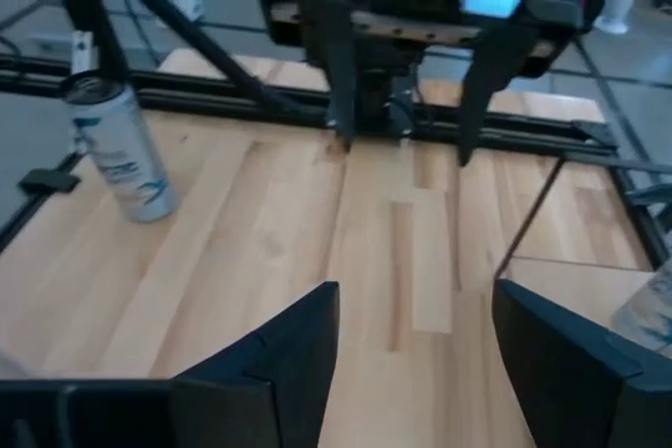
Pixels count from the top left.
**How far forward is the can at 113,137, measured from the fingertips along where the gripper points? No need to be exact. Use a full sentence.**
For the fingertips to be even with the can at 113,137, the arm must advance 28 cm.

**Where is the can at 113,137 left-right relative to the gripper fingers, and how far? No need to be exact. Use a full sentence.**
The left/right displacement of the can at 113,137 relative to the tool tip is 26 cm left.

